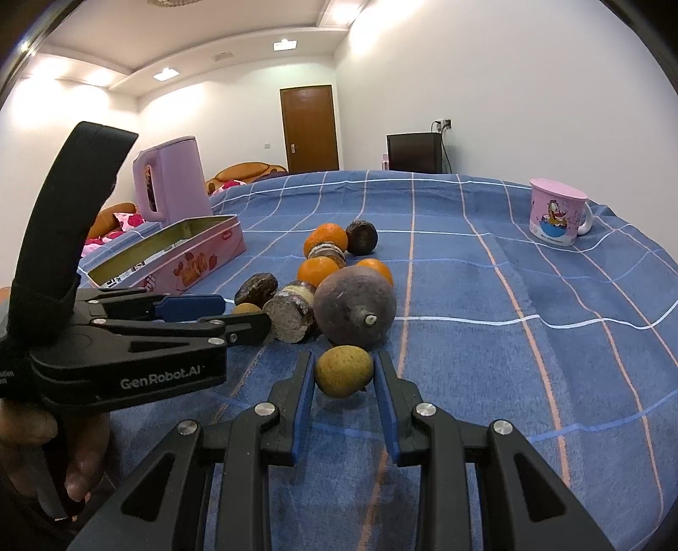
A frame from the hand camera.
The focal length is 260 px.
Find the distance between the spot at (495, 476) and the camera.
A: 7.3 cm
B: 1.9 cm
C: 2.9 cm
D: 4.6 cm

D

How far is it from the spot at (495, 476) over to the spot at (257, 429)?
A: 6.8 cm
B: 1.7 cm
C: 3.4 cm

A

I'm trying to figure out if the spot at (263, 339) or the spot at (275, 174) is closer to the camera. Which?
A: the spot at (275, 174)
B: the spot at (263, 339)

B

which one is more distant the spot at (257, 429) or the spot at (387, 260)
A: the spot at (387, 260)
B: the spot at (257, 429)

A

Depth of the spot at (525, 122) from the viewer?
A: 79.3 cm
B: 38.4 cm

A

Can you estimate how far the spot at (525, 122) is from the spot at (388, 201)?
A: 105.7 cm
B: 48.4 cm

A

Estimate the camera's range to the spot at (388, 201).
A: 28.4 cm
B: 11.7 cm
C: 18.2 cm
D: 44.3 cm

D

